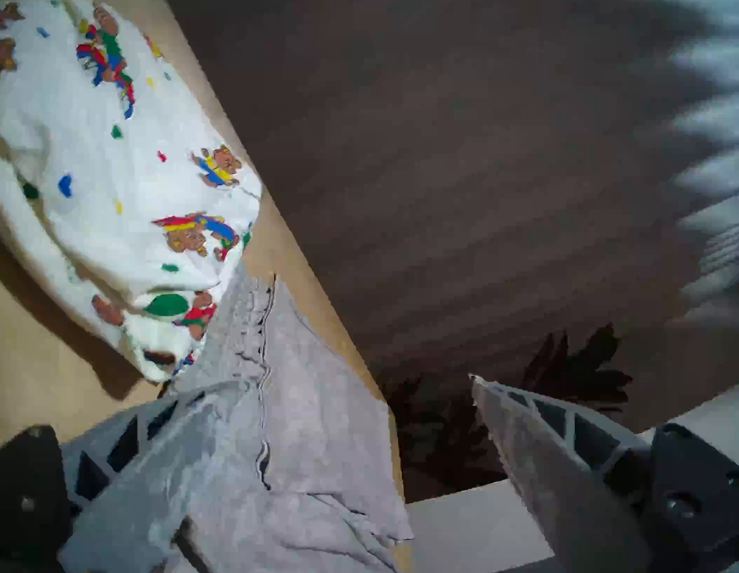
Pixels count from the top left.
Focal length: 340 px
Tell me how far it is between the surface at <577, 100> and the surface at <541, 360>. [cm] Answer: About 90.5 cm.
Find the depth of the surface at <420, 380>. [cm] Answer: About 138.6 cm.
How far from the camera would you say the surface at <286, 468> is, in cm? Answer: About 27.6 cm.
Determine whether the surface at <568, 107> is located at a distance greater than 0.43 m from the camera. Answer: Yes.
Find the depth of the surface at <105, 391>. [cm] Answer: About 16.6 cm.
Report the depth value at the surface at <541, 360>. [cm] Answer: About 127.6 cm.
